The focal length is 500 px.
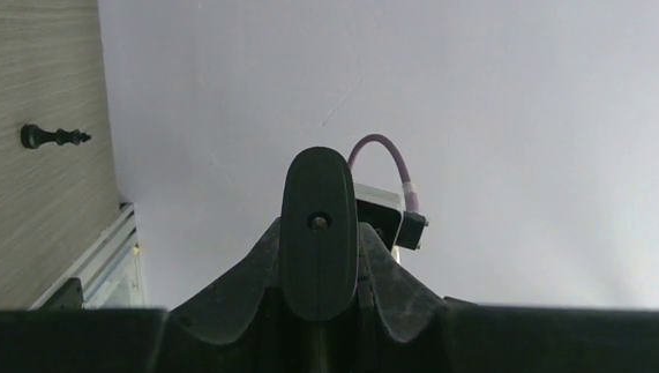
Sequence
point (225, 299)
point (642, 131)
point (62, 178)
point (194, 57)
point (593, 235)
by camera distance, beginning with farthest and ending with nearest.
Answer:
point (593, 235)
point (642, 131)
point (194, 57)
point (62, 178)
point (225, 299)

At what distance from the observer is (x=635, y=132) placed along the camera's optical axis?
0.78 meters

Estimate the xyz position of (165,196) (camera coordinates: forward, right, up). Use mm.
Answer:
(780, -256, -16)

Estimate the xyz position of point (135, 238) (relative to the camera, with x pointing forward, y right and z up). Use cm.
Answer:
(80.4, -31.2, -8.3)

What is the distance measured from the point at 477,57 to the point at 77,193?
0.58 meters

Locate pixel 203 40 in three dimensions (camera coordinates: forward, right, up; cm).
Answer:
(70.4, -18.0, 20.8)

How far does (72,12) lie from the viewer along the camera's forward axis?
0.59 metres

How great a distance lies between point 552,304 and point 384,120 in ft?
1.48

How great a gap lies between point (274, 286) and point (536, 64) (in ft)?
2.46

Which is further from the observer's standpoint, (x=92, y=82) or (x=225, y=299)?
(x=92, y=82)

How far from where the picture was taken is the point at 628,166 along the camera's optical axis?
0.80m

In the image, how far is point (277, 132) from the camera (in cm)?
75.5

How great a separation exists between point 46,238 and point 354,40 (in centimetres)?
47.1

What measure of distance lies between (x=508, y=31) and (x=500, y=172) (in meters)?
0.22

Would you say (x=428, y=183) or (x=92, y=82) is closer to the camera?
(x=92, y=82)

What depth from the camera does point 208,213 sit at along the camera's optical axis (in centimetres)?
79.3

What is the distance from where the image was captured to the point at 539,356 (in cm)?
3.3

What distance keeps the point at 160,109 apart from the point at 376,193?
20.21 inches

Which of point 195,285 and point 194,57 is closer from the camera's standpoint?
point 194,57

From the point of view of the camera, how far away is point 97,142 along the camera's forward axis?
67.0cm

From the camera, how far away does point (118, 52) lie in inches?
27.57

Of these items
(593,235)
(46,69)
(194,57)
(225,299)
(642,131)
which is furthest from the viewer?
(593,235)

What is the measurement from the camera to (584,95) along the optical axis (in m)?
0.76
